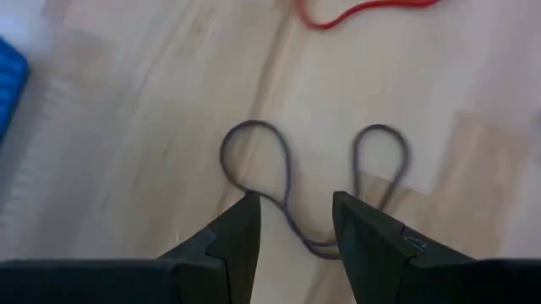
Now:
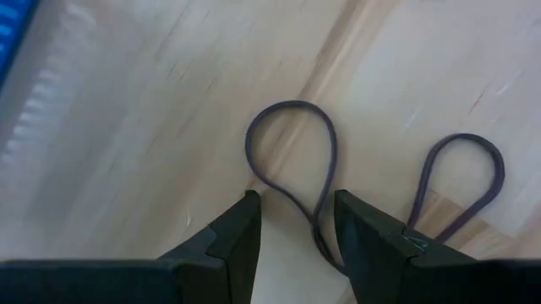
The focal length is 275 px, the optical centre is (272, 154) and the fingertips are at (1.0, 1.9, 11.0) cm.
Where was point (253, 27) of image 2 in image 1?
[205, 74]
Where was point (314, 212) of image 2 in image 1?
[284, 202]
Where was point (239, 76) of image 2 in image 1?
[202, 109]
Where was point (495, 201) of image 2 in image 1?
[410, 171]
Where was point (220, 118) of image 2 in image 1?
[193, 142]
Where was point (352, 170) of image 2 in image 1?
[303, 165]
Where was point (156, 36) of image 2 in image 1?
[130, 92]
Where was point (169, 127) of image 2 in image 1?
[152, 156]
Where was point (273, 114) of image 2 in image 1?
[236, 132]
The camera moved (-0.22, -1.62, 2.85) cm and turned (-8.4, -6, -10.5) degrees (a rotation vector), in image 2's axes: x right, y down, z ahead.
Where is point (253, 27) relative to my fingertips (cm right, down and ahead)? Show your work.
In image 1: (205, 74)
Lens distortion: small
With the camera's turn undone = (205, 74) rotated by (8.4, 6, 10.5) degrees = (252, 21)
Shift in y = 21 − 27 = -6 px, too small to triangulate
Estimated depth ≈ 10.5 cm
Right of the camera = (x − centre x) × depth / focal length = (253 − 272) × 10.5 / 275 = -0.7 cm
Down from the camera = (y − centre y) × depth / focal length = (27 − 154) × 10.5 / 275 = -4.8 cm
Offset = (right, down, depth) − fingertips = (-0.7, -4.8, 10.5) − (1.0, 1.9, 11.0) = (-1.7, -6.7, -0.5) cm
If I closed now, would that point be between the fingertips? no
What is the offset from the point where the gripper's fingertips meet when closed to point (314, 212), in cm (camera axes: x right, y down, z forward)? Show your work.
In image 1: (284, 202)
Lens distortion: small
With the camera's turn undone = (284, 202) rotated by (8.4, 6, 10.5) degrees = (307, 166)
Shift in y = 166 − 212 = -46 px
Pixels from centre = 166 − 154 = 12 px
Depth = (focal length × move down − pixels from centre × move ahead) / shift = (275 × (-1.62) − 12 × 2.85) / (-46) = (-445.5 − 34.2) / (-46) = -479.7 / (-46) = 10.4 cm
Right of the camera = (x − centre x) × depth / focal length = (314 − 272) × 10.4 / 275 = 1.6 cm
Down from the camera = (y − centre y) × depth / focal length = (212 − 154) × 10.4 / 275 = 2.2 cm
Offset = (right, down, depth) − fingertips = (1.6, 2.2, 10.4) − (1.0, 1.9, 11.0) = (0.6, 0.3, -0.6) cm
If I closed now, would that point be between the fingertips? yes
